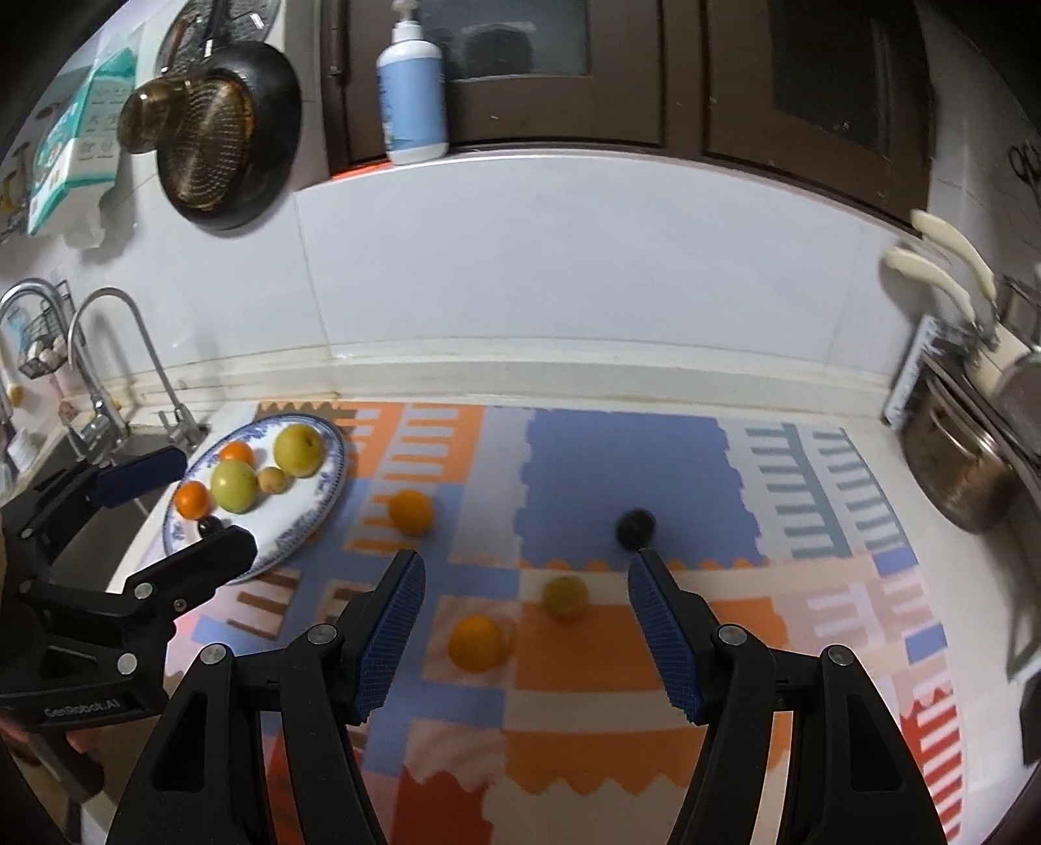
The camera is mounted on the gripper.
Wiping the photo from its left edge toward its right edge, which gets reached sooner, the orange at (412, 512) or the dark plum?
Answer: The orange.
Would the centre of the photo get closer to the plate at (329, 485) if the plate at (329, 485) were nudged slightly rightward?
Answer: Yes.
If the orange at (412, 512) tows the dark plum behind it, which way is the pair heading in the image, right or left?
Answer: Left.
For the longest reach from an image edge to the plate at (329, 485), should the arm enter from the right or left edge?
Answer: Right.
